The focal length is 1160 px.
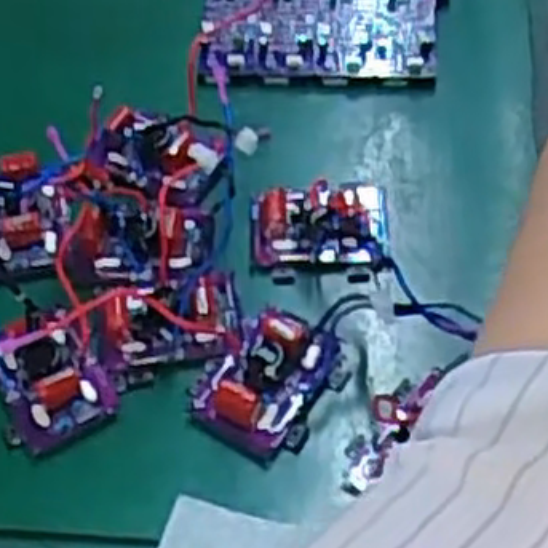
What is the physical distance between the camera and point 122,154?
873 mm

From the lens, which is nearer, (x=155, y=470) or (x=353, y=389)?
(x=155, y=470)

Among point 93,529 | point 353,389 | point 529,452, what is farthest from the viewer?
point 353,389

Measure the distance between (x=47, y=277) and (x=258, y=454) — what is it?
20.6cm

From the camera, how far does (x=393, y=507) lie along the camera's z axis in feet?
0.723

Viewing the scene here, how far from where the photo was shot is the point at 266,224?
0.834 metres

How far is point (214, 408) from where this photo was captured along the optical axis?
75.4cm

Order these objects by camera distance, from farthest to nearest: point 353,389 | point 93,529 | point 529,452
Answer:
point 353,389 > point 93,529 > point 529,452

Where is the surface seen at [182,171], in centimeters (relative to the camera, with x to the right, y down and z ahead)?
(-6.8, -7.7, 86.7)

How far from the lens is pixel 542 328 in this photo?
0.325m

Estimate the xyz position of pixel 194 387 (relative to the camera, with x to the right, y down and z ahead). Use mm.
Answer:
(-53, 75, 775)

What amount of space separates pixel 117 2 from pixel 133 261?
0.353m

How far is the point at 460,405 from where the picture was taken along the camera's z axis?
0.230 meters

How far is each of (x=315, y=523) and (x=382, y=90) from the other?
37.4 centimetres

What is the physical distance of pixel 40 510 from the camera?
72.7 centimetres

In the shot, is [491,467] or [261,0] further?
[261,0]

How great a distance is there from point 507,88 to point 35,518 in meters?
0.501

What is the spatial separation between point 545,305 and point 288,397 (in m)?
0.445

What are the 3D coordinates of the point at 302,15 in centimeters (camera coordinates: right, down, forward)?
(2.4, -21.2, 94.2)

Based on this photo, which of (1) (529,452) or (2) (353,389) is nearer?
(1) (529,452)

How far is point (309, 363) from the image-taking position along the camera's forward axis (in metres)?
0.767

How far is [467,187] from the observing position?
2.830ft

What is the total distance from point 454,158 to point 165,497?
1.112ft
